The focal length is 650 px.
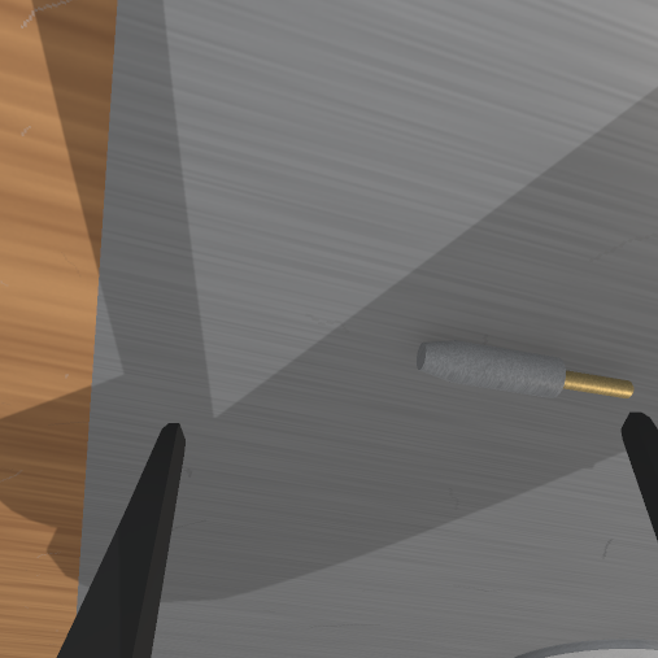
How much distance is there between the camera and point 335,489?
0.187 meters

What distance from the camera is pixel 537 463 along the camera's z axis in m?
0.175

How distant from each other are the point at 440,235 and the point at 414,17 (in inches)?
1.53

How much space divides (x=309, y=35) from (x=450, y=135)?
0.027 m

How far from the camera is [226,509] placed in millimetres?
196

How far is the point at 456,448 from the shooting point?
170mm

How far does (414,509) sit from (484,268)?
9.8cm

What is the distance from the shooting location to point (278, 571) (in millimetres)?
231

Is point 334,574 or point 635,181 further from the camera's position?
point 334,574

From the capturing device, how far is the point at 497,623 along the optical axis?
27.0 cm

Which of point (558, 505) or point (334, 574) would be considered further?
point (334, 574)

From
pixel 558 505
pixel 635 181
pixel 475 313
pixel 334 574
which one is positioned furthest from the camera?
pixel 334 574

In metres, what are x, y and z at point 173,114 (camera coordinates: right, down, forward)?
(-0.024, -0.032, 0.100)

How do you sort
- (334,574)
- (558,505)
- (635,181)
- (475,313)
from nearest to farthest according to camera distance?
(635,181) < (475,313) < (558,505) < (334,574)

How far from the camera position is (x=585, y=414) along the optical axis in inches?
6.21

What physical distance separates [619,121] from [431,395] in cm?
7.3

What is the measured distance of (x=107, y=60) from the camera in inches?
3.71

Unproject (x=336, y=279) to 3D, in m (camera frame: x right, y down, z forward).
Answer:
(0.002, -0.009, 0.125)

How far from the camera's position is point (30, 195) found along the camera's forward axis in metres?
0.112

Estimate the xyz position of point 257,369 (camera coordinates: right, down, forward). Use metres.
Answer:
(-0.016, 0.009, 0.146)

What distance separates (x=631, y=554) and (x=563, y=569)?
0.023 m

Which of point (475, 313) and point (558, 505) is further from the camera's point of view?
point (558, 505)

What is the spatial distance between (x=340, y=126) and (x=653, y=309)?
75mm
